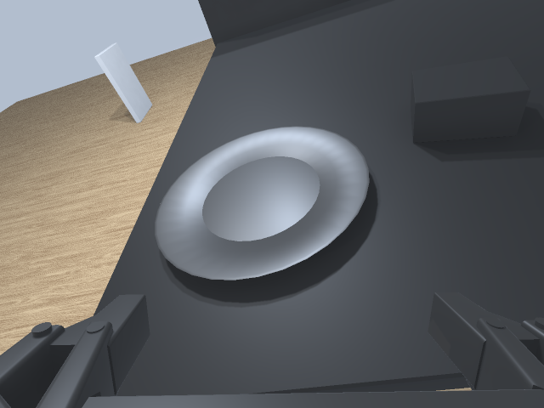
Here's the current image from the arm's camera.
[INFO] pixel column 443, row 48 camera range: 52.7cm.
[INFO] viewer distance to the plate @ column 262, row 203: 35.0cm.
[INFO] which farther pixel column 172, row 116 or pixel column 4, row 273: Pixel column 172, row 116.
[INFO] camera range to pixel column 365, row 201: 31.2cm.
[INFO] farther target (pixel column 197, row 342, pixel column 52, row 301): Pixel column 52, row 301.
